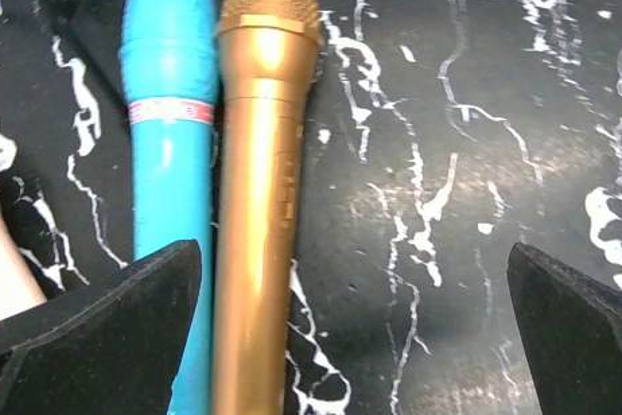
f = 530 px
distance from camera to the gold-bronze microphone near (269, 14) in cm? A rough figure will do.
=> 23 centimetres.
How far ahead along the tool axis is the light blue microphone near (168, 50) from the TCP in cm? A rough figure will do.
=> 11 centimetres.
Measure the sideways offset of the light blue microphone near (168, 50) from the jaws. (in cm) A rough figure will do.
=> Left by 8 centimetres.
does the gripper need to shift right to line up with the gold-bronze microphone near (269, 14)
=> No.
